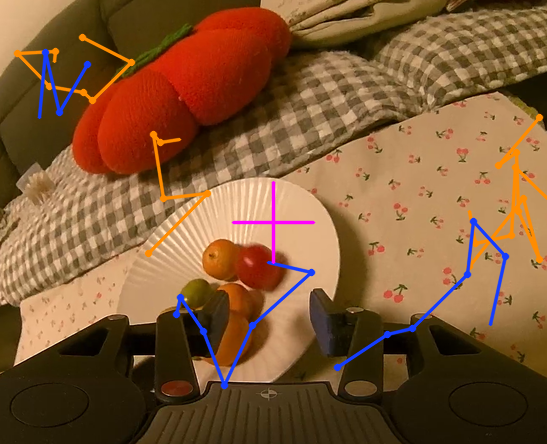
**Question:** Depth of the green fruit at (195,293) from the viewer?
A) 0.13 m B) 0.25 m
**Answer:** B)

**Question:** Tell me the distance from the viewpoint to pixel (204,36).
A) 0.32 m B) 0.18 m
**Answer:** A)

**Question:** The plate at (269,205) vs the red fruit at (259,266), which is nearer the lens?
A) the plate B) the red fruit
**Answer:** B)

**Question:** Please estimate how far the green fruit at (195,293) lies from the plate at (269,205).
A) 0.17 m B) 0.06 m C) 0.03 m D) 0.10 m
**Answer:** D)

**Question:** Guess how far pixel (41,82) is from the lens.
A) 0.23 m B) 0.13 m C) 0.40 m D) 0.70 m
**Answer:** D)

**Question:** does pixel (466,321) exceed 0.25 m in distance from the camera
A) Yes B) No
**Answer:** B)

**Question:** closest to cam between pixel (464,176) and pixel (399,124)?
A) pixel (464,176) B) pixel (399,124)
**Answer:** A)

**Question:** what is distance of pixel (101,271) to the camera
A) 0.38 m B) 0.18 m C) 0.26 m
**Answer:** A)

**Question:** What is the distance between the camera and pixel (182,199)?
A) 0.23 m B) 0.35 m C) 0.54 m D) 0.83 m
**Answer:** B)

